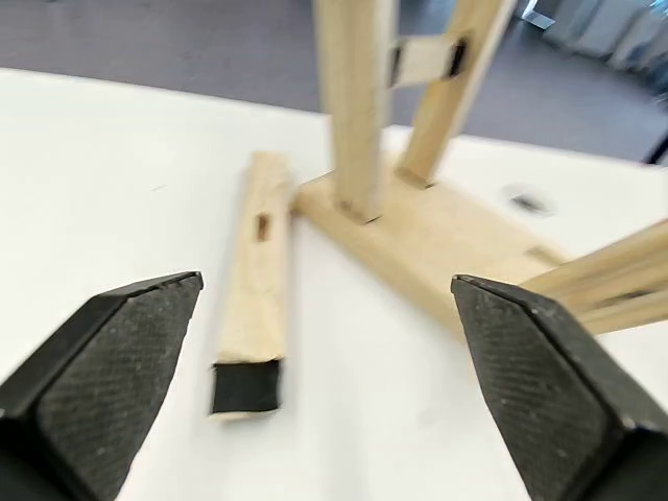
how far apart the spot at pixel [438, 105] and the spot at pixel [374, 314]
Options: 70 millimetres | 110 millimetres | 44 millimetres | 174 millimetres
174 millimetres
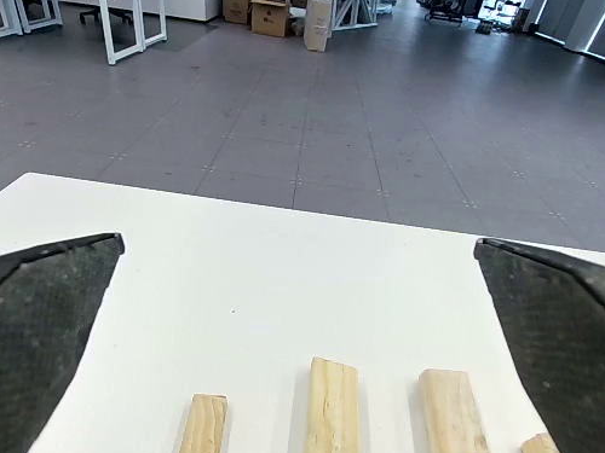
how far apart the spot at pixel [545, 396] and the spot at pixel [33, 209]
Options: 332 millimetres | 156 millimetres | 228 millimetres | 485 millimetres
485 millimetres
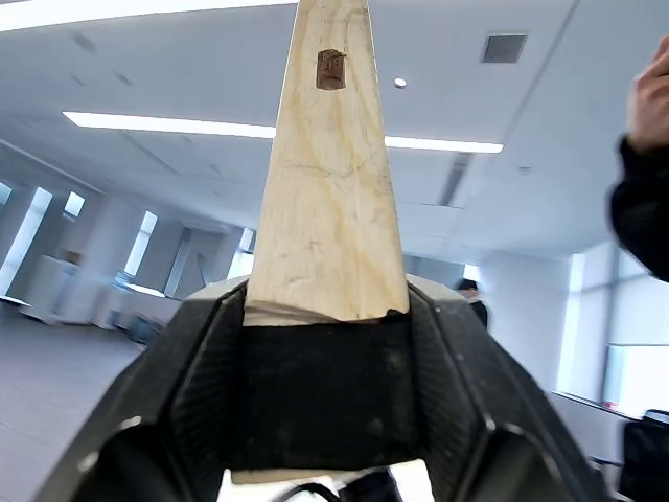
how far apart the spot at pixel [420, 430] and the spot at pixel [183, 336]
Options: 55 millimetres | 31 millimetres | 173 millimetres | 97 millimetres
55 millimetres
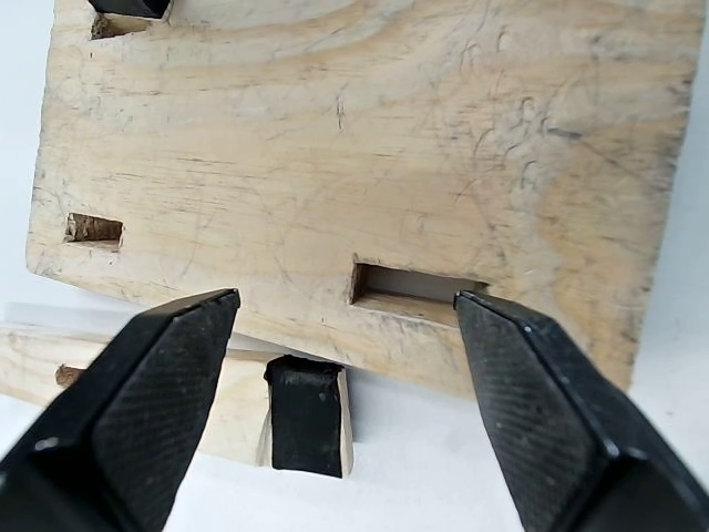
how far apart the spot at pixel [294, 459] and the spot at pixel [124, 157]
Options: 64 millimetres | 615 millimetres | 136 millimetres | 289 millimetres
136 millimetres
